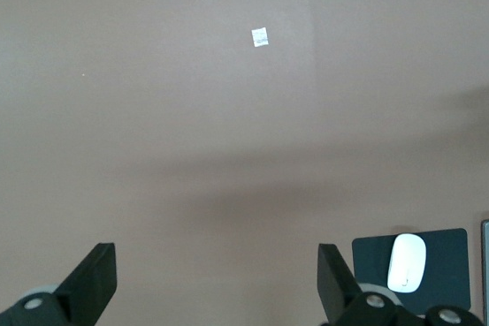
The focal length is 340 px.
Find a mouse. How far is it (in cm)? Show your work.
Pixel: (408, 260)
Endpoints: (402, 293), (412, 234)
Apparent size = √((412 - 402)² + (293 - 234)²) = 60 px
Actual size ≈ 11.5 cm
Depth = focal length · actual size / apparent size = 340 · 11.5 / 60 = 65.2 cm
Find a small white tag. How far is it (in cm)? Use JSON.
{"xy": [258, 34], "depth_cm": 59.3}
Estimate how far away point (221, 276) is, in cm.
65.3
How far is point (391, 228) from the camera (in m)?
0.628
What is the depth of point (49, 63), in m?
0.616
